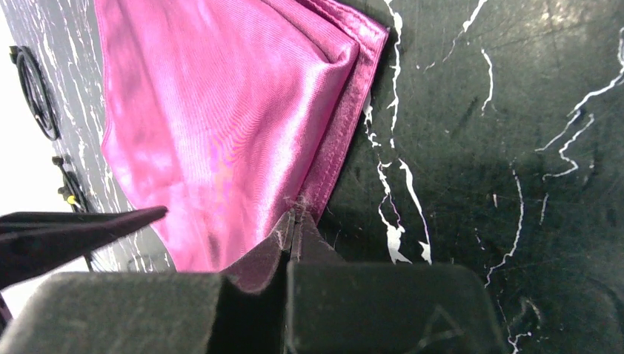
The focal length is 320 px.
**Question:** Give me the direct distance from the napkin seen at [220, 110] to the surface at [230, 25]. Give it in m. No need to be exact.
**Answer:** 0.05 m.

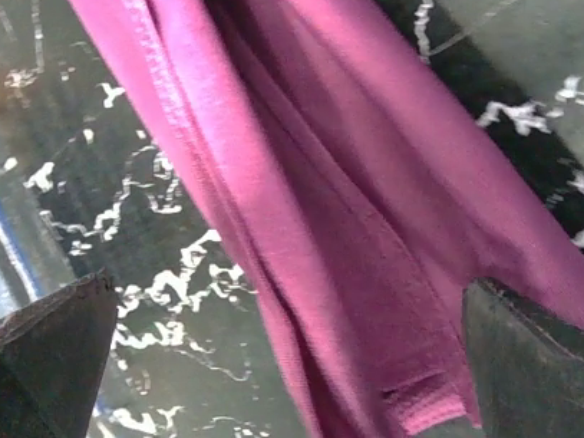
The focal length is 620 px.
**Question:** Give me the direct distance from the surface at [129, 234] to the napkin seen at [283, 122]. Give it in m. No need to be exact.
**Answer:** 0.14 m.

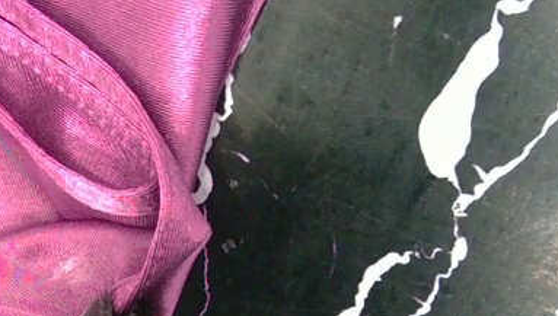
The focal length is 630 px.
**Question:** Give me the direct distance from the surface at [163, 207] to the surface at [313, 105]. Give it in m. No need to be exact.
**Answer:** 0.04 m.

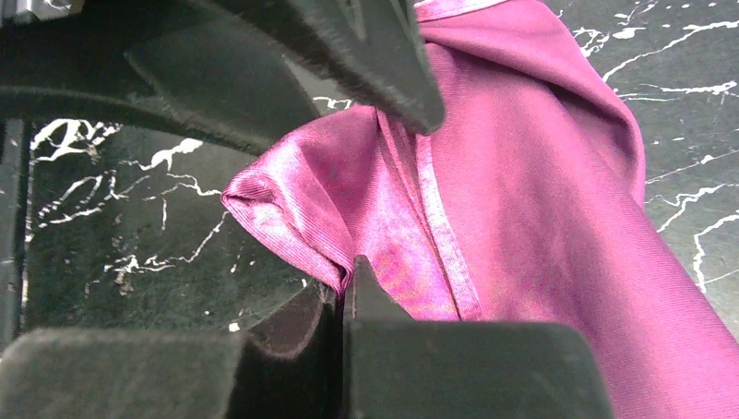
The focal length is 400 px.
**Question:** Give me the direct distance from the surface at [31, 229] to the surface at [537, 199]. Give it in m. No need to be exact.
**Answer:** 0.24 m.

